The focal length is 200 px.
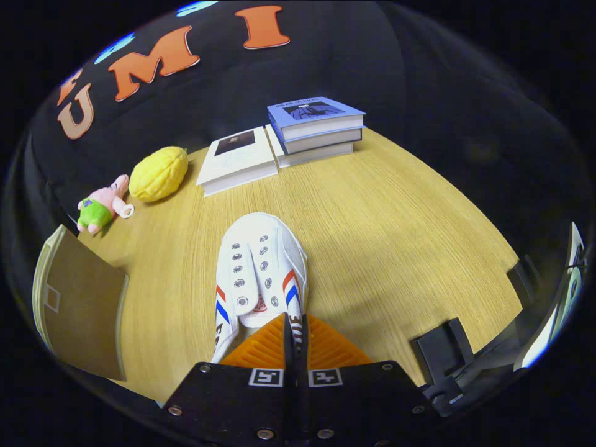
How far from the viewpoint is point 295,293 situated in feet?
0.454

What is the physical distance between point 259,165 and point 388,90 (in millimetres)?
649

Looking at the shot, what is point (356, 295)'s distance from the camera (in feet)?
0.601

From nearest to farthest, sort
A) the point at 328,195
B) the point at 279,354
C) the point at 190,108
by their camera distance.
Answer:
the point at 279,354, the point at 328,195, the point at 190,108

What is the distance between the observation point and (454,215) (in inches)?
8.59

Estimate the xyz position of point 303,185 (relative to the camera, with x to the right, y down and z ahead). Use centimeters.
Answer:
(1.0, -7.0, 32.7)

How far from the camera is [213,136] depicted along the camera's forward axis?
63.9cm

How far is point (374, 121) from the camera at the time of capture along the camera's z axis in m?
0.665

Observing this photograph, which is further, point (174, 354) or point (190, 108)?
point (190, 108)

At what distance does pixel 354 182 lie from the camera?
309 mm

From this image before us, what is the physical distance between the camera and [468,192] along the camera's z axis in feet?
1.969

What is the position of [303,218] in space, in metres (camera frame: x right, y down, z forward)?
(0.007, -0.007, 0.274)

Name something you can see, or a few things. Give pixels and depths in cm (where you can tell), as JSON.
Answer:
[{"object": "wooden table", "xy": [392, 224], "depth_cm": 23.5}, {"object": "white shoe", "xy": [260, 266], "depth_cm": 15.8}, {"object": "single pale book", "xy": [239, 162], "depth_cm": 37.2}, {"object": "yellow plush", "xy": [158, 174], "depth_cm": 35.9}, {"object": "pale panel", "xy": [553, 310]}]

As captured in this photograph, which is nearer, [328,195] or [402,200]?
[402,200]

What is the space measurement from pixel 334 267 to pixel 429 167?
0.275 meters

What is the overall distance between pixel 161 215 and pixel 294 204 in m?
0.304

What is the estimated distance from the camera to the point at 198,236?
298 millimetres

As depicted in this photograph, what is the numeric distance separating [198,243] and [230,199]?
0.360 feet
